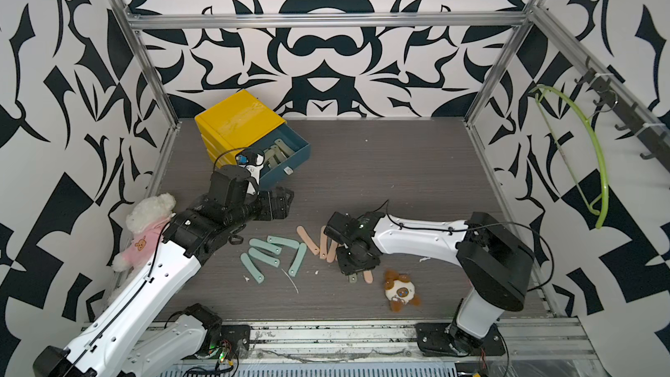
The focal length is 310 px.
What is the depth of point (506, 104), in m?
1.063
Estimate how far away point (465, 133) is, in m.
1.223
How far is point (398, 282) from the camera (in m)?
0.817
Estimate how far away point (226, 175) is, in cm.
53.8
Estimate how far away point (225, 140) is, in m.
0.869
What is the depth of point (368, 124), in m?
1.262
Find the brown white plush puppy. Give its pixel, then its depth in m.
(399, 288), 0.804 m
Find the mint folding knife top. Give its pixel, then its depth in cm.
(293, 245), 90.8 cm
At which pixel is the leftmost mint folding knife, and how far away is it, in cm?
(259, 277), 84.7 cm
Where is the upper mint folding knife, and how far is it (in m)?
(254, 242), 0.907 m
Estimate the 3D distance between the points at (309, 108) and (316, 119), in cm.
5.1
